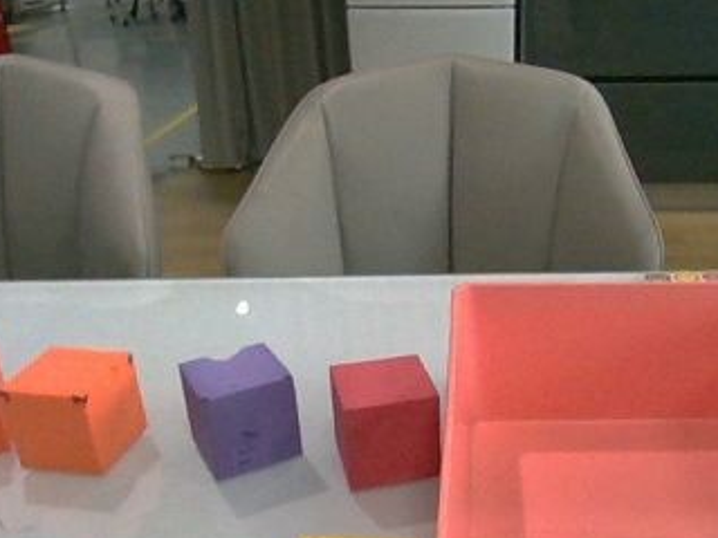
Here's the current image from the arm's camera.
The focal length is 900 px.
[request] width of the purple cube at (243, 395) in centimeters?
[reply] 6.7
